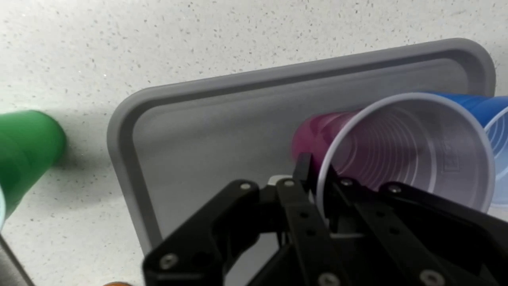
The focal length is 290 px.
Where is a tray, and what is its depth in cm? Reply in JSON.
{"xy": [200, 132], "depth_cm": 30.7}
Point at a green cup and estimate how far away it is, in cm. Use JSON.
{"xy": [32, 135], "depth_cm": 24.1}
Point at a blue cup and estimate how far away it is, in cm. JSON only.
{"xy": [487, 108], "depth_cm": 22.1}
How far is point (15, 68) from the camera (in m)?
0.268
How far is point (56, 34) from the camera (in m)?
0.263
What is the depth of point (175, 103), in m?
0.294
